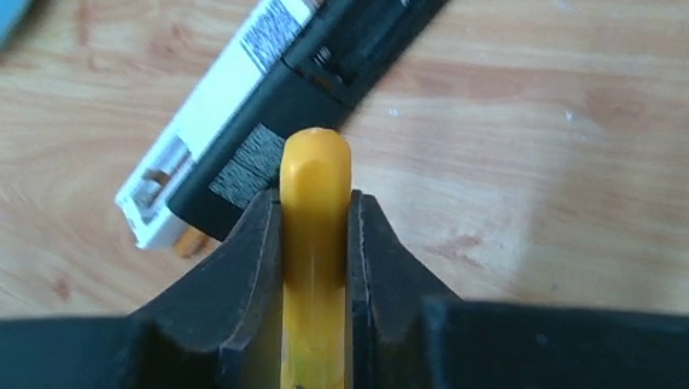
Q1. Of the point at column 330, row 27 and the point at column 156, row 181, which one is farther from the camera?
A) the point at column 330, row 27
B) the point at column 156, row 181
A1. B) the point at column 156, row 181

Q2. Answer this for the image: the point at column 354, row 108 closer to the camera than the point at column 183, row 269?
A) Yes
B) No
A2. A) Yes

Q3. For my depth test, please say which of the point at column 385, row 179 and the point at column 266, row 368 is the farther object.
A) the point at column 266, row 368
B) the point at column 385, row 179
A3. B) the point at column 385, row 179

